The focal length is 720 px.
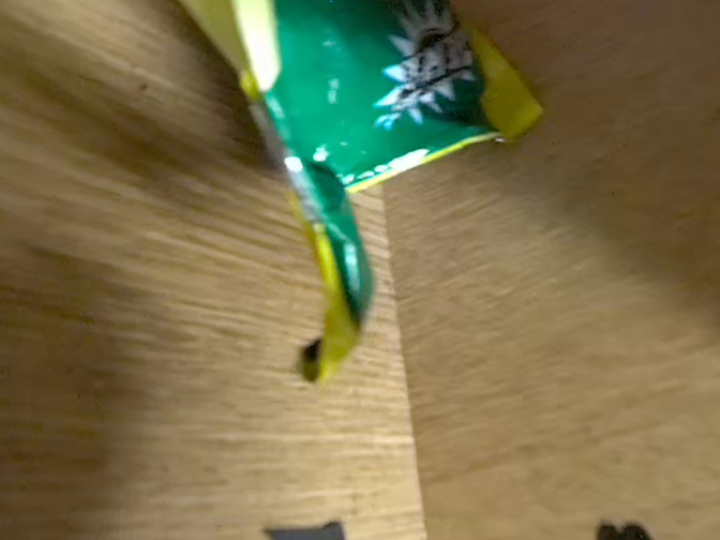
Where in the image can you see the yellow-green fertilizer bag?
(350, 44)

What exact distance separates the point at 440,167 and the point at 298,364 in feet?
0.197

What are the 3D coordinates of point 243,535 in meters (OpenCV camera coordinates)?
(-0.018, 0.039, 0.131)

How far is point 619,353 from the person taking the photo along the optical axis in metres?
0.144

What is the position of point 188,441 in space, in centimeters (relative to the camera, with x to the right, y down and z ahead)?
(-2.6, 2.4, 12.6)

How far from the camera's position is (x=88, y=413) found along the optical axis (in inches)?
4.49

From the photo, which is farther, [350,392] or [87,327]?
[350,392]

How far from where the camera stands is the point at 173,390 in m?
0.126

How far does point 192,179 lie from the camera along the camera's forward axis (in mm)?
139

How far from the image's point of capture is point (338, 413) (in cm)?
15.6

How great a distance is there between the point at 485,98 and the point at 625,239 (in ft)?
0.142

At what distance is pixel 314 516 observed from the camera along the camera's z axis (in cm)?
14.4

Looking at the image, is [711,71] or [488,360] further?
[488,360]

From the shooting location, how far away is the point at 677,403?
13.5 centimetres

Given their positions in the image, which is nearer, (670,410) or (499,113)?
(670,410)

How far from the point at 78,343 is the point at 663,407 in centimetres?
10.2

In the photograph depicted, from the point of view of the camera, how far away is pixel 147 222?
12.9 cm
